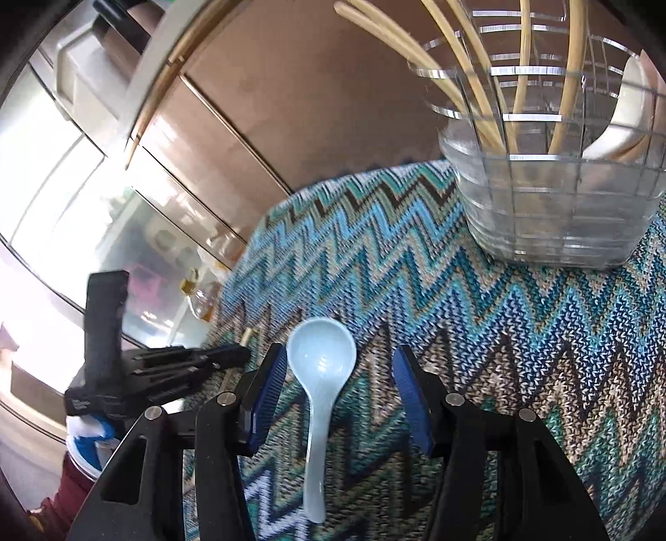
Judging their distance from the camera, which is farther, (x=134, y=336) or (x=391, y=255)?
(x=134, y=336)

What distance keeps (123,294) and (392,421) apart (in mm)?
247

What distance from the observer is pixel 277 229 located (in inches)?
11.92

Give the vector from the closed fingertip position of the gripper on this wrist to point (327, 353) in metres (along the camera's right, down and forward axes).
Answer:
(-0.009, 0.010, 0.039)

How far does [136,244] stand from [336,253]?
93.8 centimetres

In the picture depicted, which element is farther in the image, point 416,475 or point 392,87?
point 392,87

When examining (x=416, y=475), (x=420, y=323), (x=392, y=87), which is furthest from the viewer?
(x=392, y=87)

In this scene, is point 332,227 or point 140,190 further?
point 140,190

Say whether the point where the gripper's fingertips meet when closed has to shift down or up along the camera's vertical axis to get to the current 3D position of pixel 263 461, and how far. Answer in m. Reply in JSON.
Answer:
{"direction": "down", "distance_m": 0.097}

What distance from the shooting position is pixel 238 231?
56.4 cm

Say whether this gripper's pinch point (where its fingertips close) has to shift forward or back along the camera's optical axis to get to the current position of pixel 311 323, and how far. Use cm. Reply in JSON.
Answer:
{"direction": "forward", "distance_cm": 4.4}

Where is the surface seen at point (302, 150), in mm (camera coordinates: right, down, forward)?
(-47, -169, 295)

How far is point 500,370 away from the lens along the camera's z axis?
0.370 ft

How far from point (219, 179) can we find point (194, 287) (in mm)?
499

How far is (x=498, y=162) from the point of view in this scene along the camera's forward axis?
0.279 ft

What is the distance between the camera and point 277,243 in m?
0.288

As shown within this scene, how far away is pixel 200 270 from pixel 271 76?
30.37 inches

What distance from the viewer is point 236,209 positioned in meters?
0.478

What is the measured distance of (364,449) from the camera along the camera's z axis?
128mm

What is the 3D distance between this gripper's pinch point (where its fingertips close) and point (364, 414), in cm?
4.6

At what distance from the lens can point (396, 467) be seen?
0.113 meters

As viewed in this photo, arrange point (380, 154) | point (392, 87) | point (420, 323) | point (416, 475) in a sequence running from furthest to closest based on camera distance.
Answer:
point (380, 154), point (392, 87), point (420, 323), point (416, 475)

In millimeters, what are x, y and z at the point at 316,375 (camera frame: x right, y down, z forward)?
(-15, 61, 163)

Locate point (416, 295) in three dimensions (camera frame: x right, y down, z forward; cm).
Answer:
(5.1, 0.8, 16.4)

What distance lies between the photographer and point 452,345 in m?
0.136

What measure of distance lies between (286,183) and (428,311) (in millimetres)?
299

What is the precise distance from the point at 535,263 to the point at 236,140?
14.68 inches
